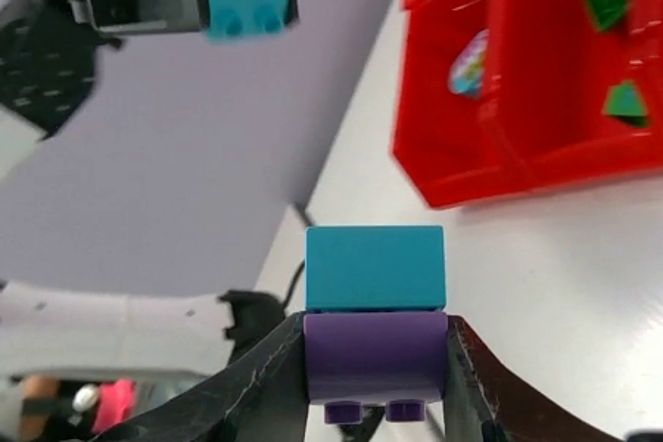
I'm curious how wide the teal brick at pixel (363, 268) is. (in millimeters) 19 mm
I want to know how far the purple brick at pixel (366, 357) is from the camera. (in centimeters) 13.0 cm
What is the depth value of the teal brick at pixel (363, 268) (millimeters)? 133 mm
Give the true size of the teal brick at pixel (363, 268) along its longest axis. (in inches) 1.3 in
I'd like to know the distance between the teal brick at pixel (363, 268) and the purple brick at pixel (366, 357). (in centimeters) 2.0 cm
